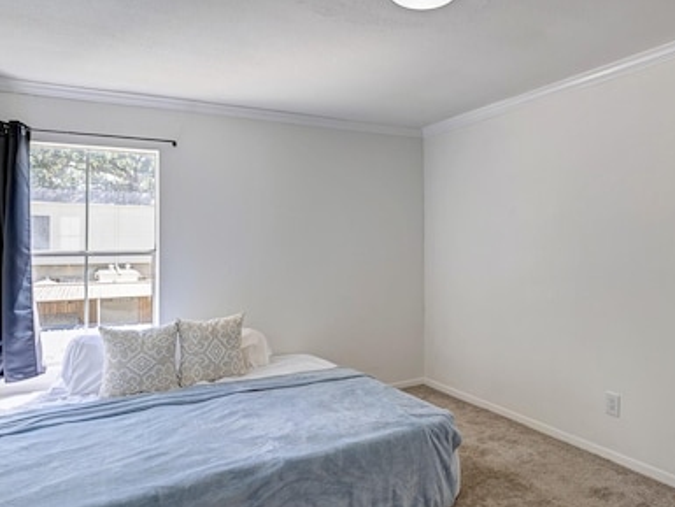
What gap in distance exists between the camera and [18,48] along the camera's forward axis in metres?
2.91

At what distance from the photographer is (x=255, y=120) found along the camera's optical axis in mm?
4136

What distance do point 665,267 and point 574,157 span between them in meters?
0.90

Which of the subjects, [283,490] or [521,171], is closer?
[283,490]

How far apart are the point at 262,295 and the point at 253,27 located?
2.14 m

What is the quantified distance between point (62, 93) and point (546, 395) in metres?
3.69

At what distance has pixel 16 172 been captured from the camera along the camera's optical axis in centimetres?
340

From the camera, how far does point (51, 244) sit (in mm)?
3687

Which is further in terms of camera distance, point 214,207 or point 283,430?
point 214,207

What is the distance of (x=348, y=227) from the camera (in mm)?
4471

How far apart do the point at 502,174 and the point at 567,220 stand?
687 millimetres

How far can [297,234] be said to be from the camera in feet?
14.1

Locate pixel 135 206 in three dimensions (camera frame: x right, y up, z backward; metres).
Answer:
(-1.37, 0.33, -3.90)

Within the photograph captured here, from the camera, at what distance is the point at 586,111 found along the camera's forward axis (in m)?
3.16

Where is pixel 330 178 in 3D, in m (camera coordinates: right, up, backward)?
(-0.04, 0.61, -4.39)

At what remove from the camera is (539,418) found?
141 inches

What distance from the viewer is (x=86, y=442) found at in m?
2.53

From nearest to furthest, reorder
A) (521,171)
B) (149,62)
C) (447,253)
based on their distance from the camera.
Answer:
(149,62)
(521,171)
(447,253)

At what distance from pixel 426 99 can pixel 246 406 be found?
230 centimetres

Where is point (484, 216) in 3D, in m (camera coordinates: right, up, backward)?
(1.14, 0.28, -4.05)

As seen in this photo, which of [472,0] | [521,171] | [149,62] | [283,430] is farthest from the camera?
[521,171]

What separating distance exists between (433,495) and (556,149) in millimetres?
2222

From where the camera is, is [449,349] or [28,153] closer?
[28,153]
